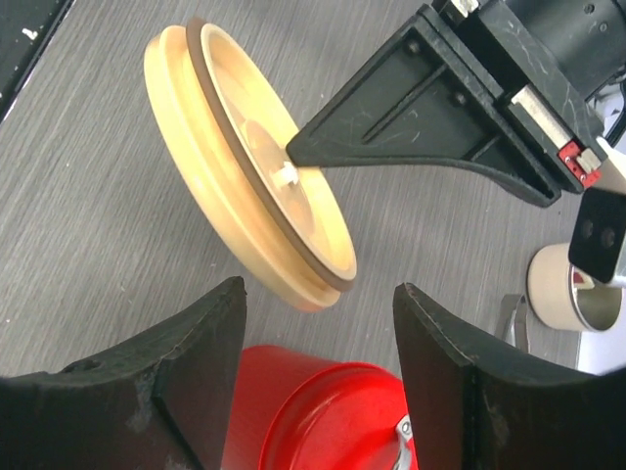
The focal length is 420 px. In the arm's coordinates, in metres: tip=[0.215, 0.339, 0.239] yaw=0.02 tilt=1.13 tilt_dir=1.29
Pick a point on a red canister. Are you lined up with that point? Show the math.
Red canister: pixel (318, 411)
Going straight down, the gripper lands at: (317, 291)
Gap right in the image ≈ 0.040 m
Gap up in the image ≈ -0.058 m
Image right, in the arm's axes = (cos(yaw), sin(yaw)) = (cos(0.02), sin(0.02)) = (1.000, 0.020)
Image up, in the arm's axes = (-sin(yaw), cos(yaw)) = (-0.020, 1.000)
Move = gap right × image right + gap up × image up = 0.040 × (1.000, 0.020) + (-0.058) × (-0.020, 1.000) = (0.041, -0.057) m
Target = tip + move = (0.215, 0.339) + (0.041, -0.057) = (0.256, 0.282) m
Distance to move = √(0.041² + (-0.057)²) = 0.070 m
Lined up (within 0.02 m)? 0.070 ≥ 0.02, so no
